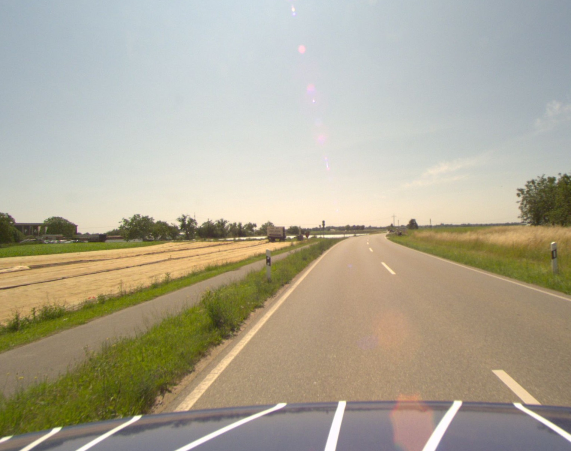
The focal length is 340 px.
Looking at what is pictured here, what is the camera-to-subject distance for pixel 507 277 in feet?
31.1

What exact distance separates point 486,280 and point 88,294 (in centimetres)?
1599

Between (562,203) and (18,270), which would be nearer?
(18,270)

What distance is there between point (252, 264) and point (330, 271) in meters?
10.3

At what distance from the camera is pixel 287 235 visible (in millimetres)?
70242

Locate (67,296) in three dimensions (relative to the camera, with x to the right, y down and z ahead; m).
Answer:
(-8.60, 2.94, 15.67)

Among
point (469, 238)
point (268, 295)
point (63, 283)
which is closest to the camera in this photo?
point (268, 295)

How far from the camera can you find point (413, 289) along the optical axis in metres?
8.59

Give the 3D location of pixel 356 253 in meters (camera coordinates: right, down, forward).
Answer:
(4.67, 1.83, 21.19)

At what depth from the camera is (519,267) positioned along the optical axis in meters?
11.4

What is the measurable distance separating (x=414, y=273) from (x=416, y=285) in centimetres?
289

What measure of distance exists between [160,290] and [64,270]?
1905 centimetres

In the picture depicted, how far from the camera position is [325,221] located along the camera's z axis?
68.6 meters

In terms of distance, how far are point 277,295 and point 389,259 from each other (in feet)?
32.0

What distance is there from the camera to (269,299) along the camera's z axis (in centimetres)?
815

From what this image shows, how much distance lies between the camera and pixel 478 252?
1979 cm

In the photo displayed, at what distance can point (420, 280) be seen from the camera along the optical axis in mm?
10023

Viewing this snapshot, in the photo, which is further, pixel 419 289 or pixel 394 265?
pixel 394 265

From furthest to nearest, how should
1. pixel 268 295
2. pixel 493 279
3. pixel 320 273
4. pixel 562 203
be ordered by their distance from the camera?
1. pixel 562 203
2. pixel 320 273
3. pixel 493 279
4. pixel 268 295

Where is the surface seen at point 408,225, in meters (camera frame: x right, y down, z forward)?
(25.73, 0.09, 66.90)

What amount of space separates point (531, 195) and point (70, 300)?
5287cm

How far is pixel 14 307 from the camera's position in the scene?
14209 mm

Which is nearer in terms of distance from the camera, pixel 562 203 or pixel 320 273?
pixel 320 273
